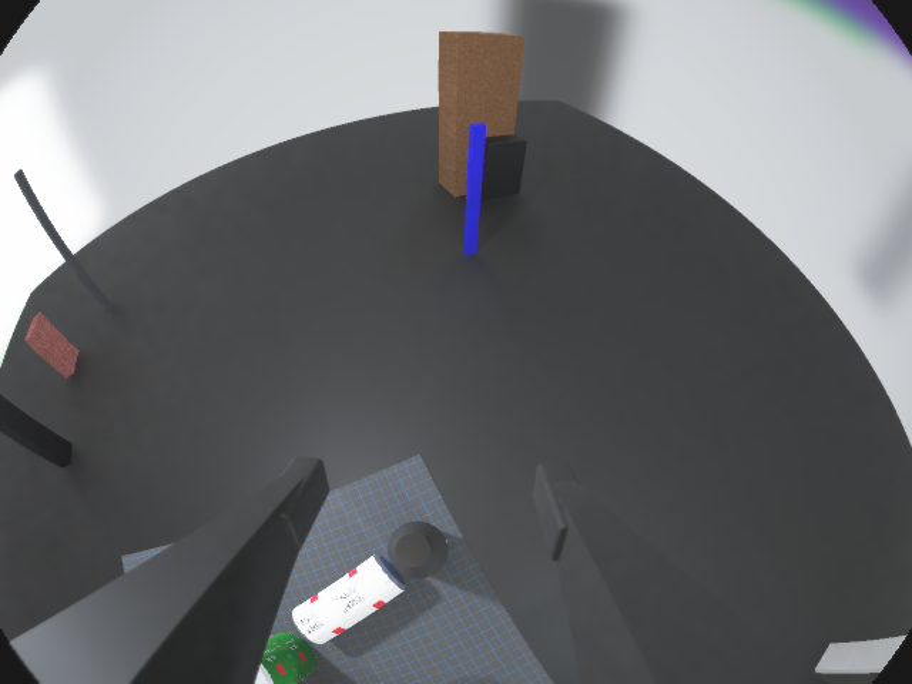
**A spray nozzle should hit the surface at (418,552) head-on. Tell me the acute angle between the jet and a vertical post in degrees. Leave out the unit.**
0

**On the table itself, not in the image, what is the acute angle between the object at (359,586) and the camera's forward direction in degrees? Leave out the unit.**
47

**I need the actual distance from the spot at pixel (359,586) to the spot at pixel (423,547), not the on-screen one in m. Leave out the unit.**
0.117

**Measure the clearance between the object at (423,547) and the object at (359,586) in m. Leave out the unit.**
0.014

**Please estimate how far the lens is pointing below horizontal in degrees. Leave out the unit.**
55

